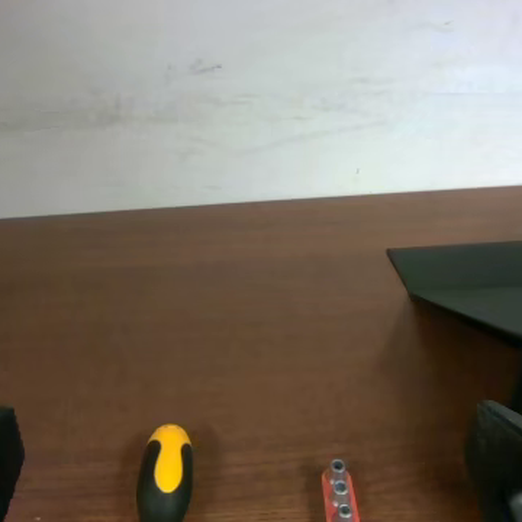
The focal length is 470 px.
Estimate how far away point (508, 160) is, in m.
0.61
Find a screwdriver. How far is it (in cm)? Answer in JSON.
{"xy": [166, 476], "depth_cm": 24.5}
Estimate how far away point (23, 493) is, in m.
0.27
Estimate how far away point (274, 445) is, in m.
0.29
